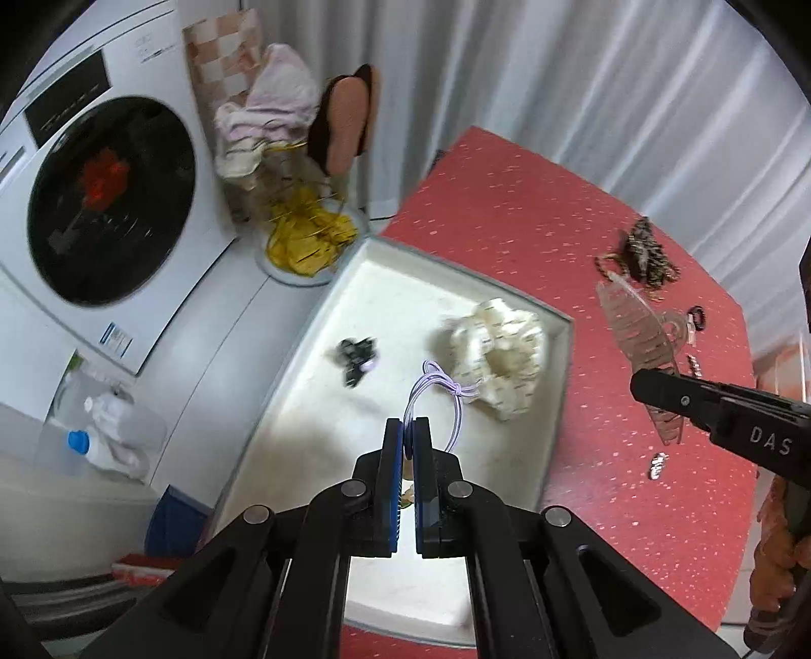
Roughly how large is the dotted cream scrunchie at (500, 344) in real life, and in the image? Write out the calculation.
Physical span ≈ 7.7 cm
Edges: (477, 397), (517, 309)
Span in pixels = √((517 - 477)² + (397 - 309)²) = 97 px
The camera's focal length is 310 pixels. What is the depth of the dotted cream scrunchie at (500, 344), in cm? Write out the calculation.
Depth = focal length · physical span / span in pixels = 310 · 7.7 / 97 = 24.6 cm
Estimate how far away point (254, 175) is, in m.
0.596
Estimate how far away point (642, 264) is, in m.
0.336
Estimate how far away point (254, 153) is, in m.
0.497
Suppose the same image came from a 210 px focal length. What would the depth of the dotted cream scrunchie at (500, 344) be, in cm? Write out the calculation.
Depth = focal length · physical span / span in pixels = 210 · 7.7 / 97 = 16.7 cm
